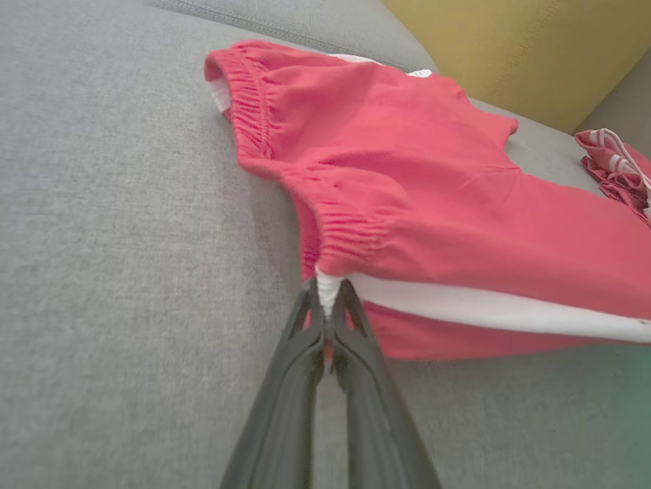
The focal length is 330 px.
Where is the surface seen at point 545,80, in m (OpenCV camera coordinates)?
(0.415, -0.310, 0.623)

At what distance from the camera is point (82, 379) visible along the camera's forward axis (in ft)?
0.342

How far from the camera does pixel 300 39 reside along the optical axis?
20.87 inches

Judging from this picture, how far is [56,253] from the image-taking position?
4.87 inches

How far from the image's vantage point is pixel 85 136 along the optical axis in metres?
0.163

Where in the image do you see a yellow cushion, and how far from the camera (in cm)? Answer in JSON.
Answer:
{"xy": [536, 47], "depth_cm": 58.2}

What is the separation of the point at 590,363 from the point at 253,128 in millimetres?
236

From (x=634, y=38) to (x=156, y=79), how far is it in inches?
32.23

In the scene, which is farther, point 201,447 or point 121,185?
point 121,185

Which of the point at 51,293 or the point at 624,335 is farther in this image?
the point at 624,335

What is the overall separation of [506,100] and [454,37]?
0.184m

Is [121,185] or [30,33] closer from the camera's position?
[121,185]

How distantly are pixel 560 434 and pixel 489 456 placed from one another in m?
0.049

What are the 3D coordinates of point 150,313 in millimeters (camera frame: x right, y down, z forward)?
(-66, 26, 123)

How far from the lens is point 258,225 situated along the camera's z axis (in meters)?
0.163

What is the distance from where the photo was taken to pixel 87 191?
144 millimetres

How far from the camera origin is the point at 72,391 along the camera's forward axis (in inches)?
4.00

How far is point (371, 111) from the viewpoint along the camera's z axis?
216 millimetres
